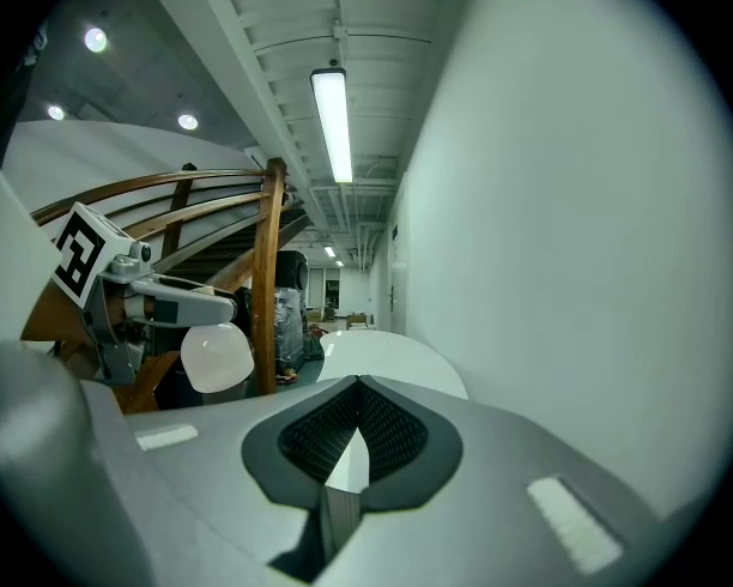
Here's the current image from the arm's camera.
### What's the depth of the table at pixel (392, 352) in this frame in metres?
0.87 m.

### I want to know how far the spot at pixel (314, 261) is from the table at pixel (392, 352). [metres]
3.18 m.

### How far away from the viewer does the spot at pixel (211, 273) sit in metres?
1.04 m.

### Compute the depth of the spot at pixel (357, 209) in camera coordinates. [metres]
2.58 m.

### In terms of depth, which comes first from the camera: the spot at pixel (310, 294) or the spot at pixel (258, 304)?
The spot at pixel (258, 304).

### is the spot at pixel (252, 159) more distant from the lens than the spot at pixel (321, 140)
Yes.

